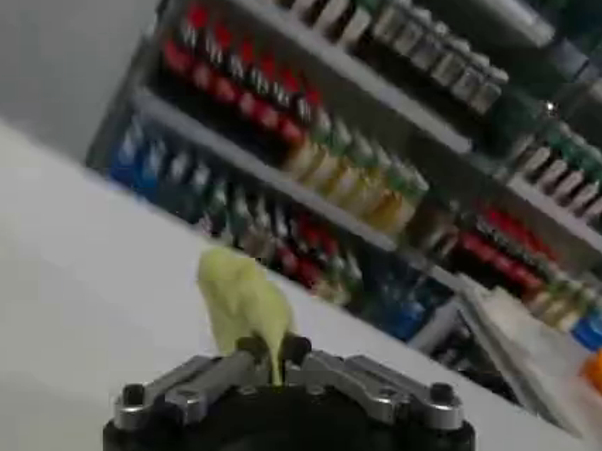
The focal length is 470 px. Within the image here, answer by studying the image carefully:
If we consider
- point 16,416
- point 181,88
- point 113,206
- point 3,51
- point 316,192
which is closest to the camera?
point 16,416

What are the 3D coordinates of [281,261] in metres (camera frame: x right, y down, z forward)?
(-0.066, 0.113, 1.461)

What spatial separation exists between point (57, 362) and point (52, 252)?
0.127m

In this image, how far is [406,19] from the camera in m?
1.263

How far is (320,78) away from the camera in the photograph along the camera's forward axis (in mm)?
1562

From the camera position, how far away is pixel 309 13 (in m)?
1.224

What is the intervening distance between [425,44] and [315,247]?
646 mm

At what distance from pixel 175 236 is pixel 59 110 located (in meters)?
1.466

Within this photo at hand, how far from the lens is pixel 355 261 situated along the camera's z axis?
5.324 feet

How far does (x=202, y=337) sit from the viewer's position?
447 mm

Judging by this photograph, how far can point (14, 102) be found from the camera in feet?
5.569

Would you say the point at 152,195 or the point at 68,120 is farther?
the point at 68,120

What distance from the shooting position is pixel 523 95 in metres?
1.352

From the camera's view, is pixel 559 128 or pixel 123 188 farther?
pixel 559 128

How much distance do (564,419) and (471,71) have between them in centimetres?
89.7

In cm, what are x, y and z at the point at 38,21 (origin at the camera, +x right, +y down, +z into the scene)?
(-95.7, -74.6, 159.5)

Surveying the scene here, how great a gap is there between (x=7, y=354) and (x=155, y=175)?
1032 mm

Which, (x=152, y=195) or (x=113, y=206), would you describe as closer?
(x=113, y=206)

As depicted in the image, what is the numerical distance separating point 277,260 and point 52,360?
45.43 inches

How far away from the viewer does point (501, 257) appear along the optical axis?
1594 millimetres

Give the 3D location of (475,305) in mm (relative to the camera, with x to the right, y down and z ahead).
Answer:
(453, 210, 1281)

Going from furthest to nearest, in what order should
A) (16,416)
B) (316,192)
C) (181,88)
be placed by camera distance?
1. (316,192)
2. (181,88)
3. (16,416)

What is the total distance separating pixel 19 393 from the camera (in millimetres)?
283
